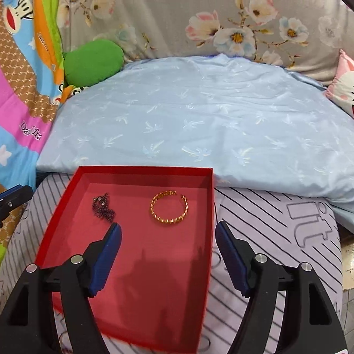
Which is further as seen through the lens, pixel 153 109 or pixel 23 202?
pixel 153 109

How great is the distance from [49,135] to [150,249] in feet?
1.52

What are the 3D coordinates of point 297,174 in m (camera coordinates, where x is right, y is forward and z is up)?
(0.213, 0.241, 0.008)

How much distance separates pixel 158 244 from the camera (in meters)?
0.22

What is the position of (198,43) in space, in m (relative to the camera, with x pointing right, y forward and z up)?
(0.125, 0.679, 0.702)

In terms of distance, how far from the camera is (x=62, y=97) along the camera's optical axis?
553 millimetres

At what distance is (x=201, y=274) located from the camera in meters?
0.19

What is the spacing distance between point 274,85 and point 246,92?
207mm

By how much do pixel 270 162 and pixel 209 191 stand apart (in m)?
0.12

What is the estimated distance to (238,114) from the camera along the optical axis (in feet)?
1.19

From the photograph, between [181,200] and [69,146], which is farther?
[69,146]

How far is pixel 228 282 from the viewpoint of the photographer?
6.99 inches

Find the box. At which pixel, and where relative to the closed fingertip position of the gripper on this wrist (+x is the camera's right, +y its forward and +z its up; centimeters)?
(58, 223), offset (-18.9, 9.4, -3.5)

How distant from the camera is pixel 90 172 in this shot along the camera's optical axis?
11.25 inches

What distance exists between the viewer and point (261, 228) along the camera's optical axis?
0.22m

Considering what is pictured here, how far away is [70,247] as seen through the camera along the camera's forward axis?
0.732 ft

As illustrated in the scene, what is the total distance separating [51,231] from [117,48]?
37.62 inches
